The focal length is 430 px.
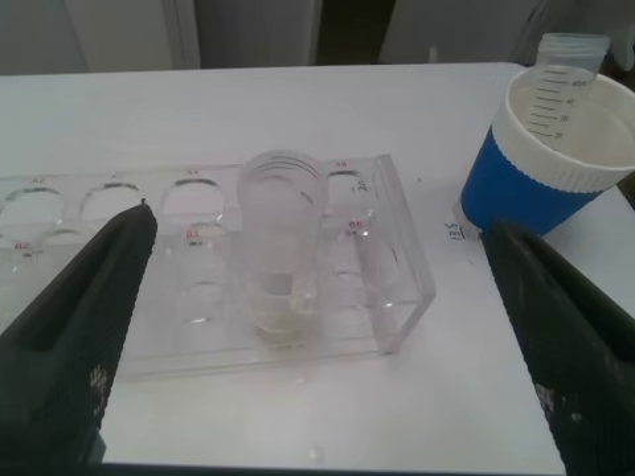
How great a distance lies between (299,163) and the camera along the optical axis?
146 millimetres

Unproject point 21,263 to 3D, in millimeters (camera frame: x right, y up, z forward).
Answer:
(-141, -12, 192)

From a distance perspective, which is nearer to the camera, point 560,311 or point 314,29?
point 560,311

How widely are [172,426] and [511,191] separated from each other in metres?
0.216

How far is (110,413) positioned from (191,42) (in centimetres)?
77.3

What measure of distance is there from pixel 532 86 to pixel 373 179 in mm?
98

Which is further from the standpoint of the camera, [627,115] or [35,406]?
[627,115]

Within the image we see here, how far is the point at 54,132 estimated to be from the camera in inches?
11.32

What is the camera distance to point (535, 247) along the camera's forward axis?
0.108 m

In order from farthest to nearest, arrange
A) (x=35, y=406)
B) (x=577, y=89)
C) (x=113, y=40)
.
(x=113, y=40) > (x=577, y=89) > (x=35, y=406)

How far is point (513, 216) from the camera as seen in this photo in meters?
0.256

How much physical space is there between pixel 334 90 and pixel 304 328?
20.4 cm

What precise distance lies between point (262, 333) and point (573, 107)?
20.1cm

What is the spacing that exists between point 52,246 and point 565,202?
258 mm

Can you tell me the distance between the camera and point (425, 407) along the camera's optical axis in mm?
224

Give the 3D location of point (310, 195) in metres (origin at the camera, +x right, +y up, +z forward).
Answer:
(-0.003, 0.015, 0.147)

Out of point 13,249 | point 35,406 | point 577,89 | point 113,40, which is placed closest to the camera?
point 35,406

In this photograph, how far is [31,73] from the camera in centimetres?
106.3

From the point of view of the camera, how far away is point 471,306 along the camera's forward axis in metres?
0.259

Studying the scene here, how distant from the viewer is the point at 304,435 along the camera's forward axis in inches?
8.18

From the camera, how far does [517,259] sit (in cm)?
10.7

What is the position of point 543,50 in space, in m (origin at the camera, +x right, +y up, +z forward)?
(0.117, 0.098, 0.234)

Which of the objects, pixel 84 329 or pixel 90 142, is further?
pixel 90 142
